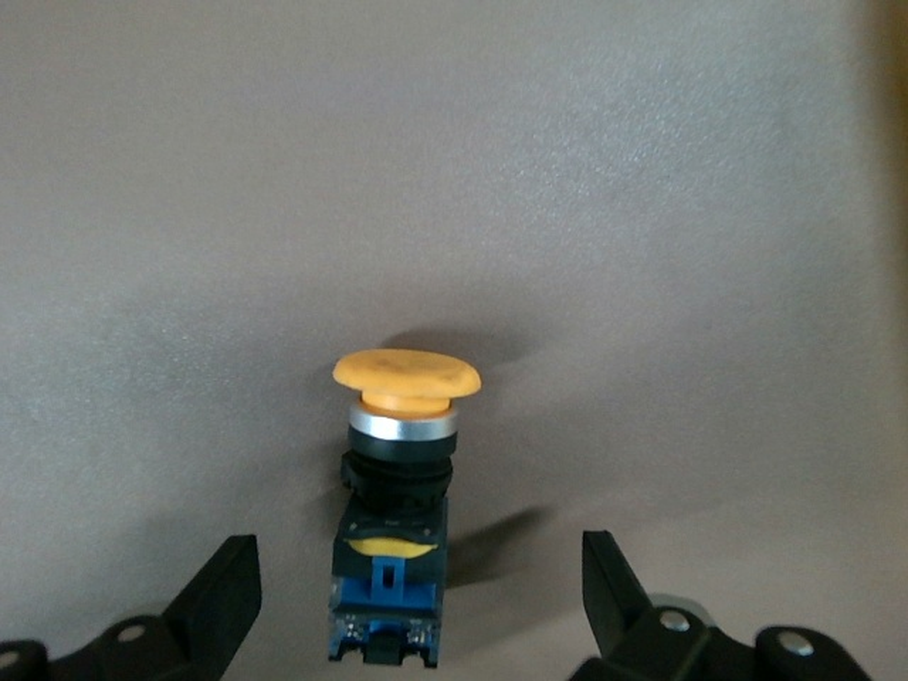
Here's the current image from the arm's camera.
[request] The yellow-capped button at (405, 383) — real length, in cm? Tell me briefly.
[reply] around 3.7 cm
[request] Give me the depth of the yellow-capped button at (405, 383). [cm] Tell me briefly.
[reply] Roughly 14.0 cm.
